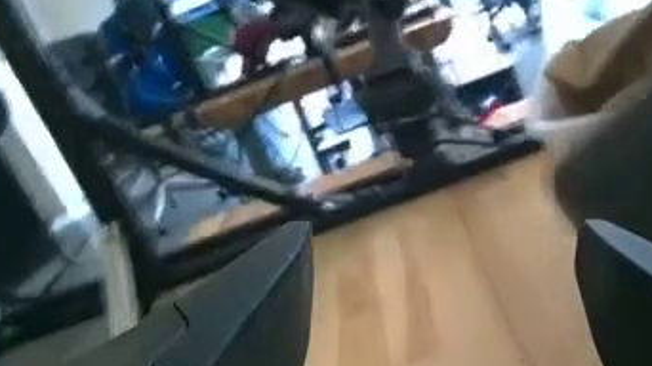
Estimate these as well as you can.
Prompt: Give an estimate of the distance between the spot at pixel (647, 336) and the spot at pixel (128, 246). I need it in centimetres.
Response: A straight line from the spot at pixel (647, 336) to the spot at pixel (128, 246) would be 74.2 cm long.

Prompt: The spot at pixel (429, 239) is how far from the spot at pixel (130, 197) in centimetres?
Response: The actual distance between the spot at pixel (130, 197) and the spot at pixel (429, 239) is close to 36.4 cm.

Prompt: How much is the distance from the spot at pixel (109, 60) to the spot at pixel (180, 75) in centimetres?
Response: Taking depth into account, the spot at pixel (109, 60) and the spot at pixel (180, 75) are 23.7 cm apart.

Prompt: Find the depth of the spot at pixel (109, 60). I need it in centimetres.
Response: The distance between the lens and the spot at pixel (109, 60) is 212.2 cm.

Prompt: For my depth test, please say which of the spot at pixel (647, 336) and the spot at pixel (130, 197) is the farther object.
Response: Measured from the camera, the farther of the spot at pixel (647, 336) and the spot at pixel (130, 197) is the spot at pixel (130, 197).

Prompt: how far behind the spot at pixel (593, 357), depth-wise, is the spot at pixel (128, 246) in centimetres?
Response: The additional distance from the camera to the spot at pixel (128, 246), beyond the spot at pixel (593, 357), is 35.9 cm.

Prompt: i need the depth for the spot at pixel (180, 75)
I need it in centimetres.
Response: Seen from the camera, the spot at pixel (180, 75) lies at a depth of 225.2 cm.

